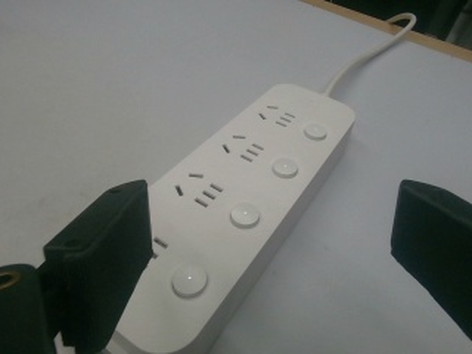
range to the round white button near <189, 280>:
13 cm.
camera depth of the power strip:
17 cm.
